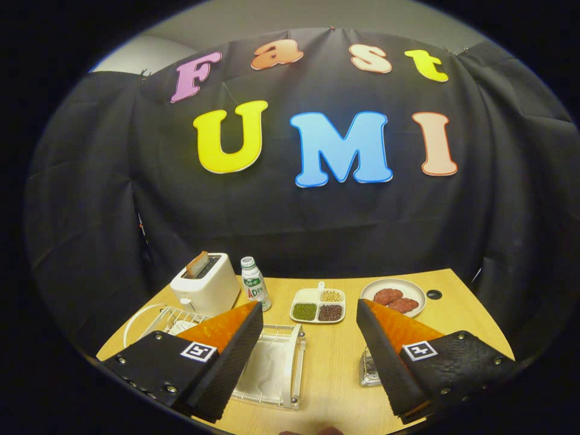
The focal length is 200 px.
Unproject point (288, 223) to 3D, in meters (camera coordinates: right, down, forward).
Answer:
(-0.006, 0.026, 0.726)

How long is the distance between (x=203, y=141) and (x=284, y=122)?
0.33 m

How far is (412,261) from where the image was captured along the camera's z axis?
2.267ft

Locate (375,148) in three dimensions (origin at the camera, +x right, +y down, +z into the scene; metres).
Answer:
(0.292, -0.284, 0.610)

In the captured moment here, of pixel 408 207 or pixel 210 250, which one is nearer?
pixel 408 207

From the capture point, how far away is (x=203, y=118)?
0.66 metres

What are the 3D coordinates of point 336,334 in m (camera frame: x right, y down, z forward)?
(0.109, 0.341, 0.409)

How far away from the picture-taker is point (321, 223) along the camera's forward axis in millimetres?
710

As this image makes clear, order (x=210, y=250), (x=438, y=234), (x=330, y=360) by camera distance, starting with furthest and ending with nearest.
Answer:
(x=210, y=250) > (x=438, y=234) > (x=330, y=360)

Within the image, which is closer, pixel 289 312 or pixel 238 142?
pixel 289 312

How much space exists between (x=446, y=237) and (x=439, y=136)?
48.6 cm

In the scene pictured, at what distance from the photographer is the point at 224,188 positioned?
2.374ft

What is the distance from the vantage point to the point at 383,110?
0.57 metres

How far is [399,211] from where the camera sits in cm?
65.4

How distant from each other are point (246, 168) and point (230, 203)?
16.3 centimetres

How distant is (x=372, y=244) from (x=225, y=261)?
53.0cm

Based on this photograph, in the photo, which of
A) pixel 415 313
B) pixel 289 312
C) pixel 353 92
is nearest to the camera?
pixel 415 313

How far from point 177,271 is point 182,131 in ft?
2.48

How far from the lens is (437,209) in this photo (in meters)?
0.62

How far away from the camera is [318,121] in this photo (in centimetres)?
61.4

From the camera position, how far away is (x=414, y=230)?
2.164 ft

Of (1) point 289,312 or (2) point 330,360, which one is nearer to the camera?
(2) point 330,360

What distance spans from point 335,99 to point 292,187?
41.0 centimetres
